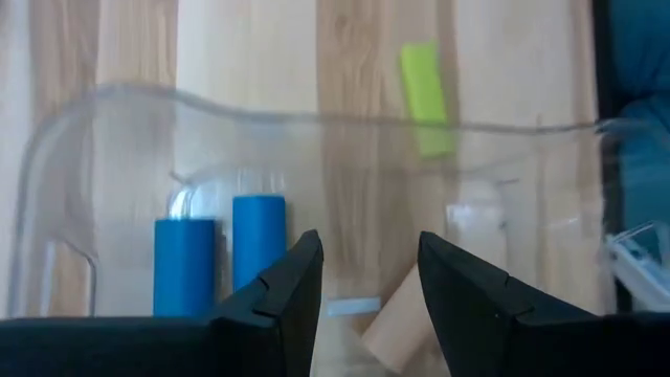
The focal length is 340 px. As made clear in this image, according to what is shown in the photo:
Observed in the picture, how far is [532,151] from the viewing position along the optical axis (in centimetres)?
25.7

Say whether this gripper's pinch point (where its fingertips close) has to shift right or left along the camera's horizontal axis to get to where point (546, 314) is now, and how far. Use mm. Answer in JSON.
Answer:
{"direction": "right", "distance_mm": 26}

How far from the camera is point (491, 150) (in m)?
0.249

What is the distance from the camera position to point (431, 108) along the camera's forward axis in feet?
0.746

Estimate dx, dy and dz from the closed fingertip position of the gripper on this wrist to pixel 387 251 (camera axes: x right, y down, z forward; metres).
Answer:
(0.023, 0.021, 0.116)

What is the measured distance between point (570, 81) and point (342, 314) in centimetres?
25.4

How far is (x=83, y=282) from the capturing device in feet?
0.609

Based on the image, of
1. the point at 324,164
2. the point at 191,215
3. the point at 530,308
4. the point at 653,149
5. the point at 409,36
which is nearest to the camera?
the point at 530,308

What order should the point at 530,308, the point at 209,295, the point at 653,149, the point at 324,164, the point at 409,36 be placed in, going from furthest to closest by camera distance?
the point at 653,149
the point at 409,36
the point at 324,164
the point at 209,295
the point at 530,308

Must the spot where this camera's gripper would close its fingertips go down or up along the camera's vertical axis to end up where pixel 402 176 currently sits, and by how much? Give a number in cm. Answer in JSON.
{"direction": "up", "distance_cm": 3.0}

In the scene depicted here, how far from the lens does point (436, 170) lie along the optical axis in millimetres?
238

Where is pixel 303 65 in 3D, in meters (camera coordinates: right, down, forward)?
(-0.023, -0.083, 0.223)

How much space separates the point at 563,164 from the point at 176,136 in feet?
0.918

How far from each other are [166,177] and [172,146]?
0.062 feet

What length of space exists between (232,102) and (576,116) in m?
0.262

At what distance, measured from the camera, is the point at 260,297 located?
6.5 centimetres

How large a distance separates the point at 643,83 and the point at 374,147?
0.801ft

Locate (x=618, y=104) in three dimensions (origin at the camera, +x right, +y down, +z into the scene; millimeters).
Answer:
(232, -73, 277)

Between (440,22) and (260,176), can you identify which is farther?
(440,22)

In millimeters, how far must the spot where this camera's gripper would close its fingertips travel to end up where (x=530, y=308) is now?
55

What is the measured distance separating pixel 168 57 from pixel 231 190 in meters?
0.090

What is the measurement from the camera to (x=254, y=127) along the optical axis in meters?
0.213

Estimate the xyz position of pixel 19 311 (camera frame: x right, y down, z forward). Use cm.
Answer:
(-16.9, 6.4, 17.8)

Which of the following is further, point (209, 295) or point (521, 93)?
point (521, 93)

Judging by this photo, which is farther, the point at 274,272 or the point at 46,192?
the point at 46,192

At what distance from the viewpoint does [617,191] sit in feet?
0.890

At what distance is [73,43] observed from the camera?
0.635 feet
